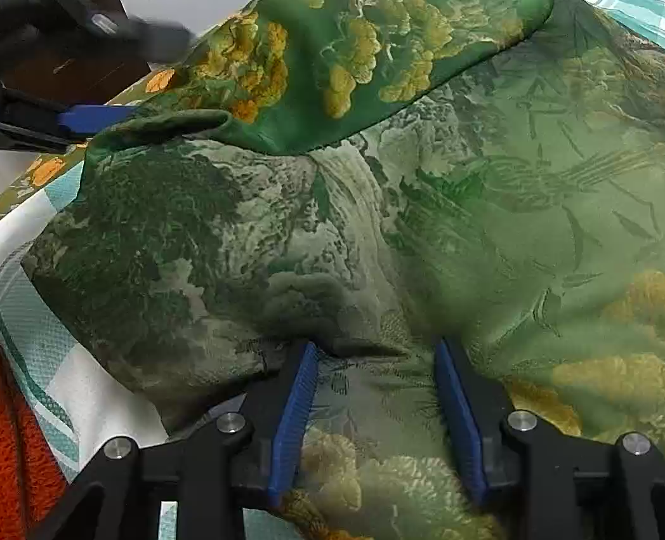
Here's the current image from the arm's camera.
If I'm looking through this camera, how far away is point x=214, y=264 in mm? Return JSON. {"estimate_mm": 111}
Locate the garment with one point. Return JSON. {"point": [443, 200]}
